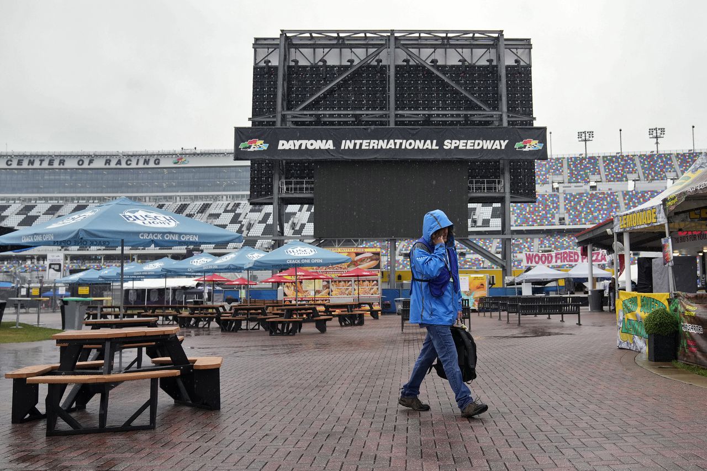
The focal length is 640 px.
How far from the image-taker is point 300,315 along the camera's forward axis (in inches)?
742

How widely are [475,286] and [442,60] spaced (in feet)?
47.0

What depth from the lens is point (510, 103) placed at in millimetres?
38844

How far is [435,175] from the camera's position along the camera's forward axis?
3653 cm

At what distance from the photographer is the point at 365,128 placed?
35938 mm

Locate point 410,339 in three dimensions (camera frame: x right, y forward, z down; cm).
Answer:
(128, 1459, 236)

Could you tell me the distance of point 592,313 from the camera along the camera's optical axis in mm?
26172

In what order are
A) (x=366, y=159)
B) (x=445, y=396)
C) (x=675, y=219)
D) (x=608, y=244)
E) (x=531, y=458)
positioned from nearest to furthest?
(x=531, y=458) < (x=445, y=396) < (x=675, y=219) < (x=608, y=244) < (x=366, y=159)

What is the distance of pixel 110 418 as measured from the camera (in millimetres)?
5754

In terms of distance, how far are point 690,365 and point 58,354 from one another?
10140 millimetres

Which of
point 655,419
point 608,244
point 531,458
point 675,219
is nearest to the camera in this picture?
point 531,458

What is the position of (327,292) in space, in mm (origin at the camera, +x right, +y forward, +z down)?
(-1246, 31281, 2759)

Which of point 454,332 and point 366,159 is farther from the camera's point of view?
point 366,159

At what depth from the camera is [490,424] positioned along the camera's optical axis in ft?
17.4

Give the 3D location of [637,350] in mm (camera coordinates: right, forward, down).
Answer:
(4508, 10250, 1826)

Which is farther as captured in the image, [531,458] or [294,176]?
[294,176]

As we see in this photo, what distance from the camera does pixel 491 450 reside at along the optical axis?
4480mm

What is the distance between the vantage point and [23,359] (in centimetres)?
1083

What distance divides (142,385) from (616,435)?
5.59 meters

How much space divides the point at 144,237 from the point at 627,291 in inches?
323

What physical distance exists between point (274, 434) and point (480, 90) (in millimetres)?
36166

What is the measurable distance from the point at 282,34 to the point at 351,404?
34.0 meters

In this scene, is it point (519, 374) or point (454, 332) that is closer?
point (454, 332)
